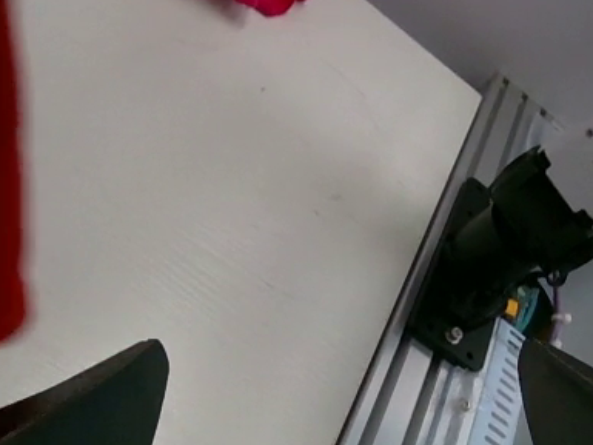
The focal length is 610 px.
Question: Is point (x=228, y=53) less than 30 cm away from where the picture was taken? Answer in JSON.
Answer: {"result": false}

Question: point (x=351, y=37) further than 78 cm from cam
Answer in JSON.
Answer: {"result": false}

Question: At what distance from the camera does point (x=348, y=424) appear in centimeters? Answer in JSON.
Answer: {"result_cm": 39.0}

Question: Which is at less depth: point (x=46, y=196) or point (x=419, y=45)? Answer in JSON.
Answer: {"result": "point (x=46, y=196)"}

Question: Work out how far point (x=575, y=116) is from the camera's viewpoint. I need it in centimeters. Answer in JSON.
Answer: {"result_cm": 71.8}

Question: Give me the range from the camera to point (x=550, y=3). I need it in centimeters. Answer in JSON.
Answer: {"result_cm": 65.7}

